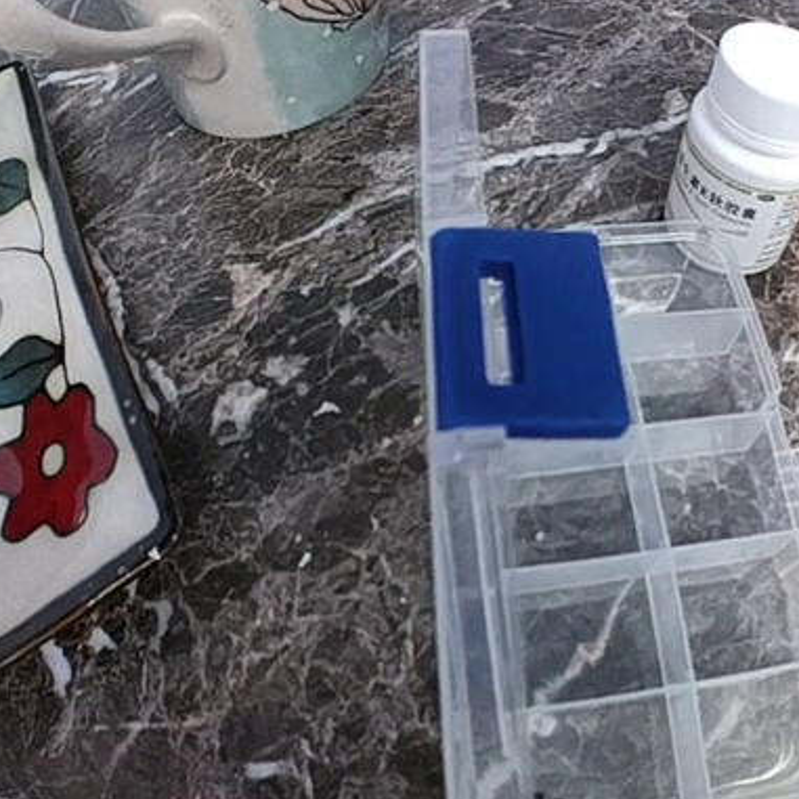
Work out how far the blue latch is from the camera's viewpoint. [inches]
2.8

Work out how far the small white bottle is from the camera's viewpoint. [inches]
5.4

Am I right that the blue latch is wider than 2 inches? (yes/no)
No.

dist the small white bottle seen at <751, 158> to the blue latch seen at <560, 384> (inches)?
3.9

